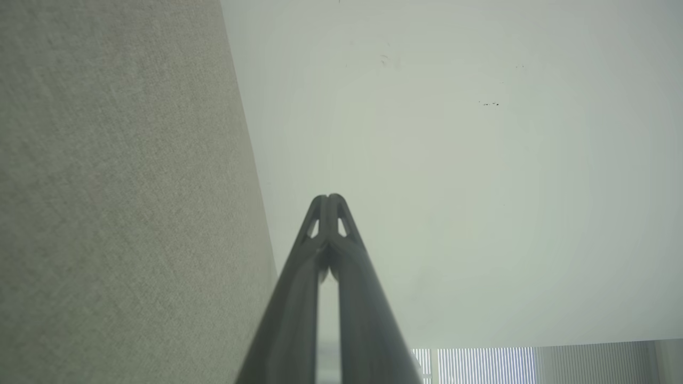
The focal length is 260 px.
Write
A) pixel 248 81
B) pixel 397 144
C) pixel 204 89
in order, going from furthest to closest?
pixel 397 144, pixel 248 81, pixel 204 89

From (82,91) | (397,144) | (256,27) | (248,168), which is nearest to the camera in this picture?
(82,91)

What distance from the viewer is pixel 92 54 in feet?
0.48

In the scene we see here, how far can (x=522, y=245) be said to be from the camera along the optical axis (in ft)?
2.81

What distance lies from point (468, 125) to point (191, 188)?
623mm

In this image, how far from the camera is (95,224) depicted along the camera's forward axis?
0.485 feet

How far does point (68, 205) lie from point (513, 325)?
1.25 m

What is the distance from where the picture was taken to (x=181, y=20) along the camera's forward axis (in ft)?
0.77

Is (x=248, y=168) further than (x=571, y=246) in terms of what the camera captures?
No

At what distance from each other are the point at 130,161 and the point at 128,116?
0.03 meters

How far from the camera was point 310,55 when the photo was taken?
0.56m

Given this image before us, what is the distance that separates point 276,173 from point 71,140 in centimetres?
58.0

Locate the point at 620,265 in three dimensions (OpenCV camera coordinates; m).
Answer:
(0.897, 0.265, 0.790)

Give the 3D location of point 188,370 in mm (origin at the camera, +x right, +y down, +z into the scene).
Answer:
(-139, 173, 235)

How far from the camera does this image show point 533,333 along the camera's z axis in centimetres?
96.1

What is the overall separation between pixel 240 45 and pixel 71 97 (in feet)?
1.59

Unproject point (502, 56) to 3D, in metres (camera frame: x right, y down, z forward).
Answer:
(0.352, -0.271, 0.557)

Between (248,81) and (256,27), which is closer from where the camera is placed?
(256,27)

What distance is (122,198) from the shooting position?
0.17m

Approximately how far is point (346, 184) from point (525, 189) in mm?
513

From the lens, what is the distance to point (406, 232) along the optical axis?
831 mm

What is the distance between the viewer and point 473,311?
3.062ft

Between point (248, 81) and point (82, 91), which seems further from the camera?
point (248, 81)
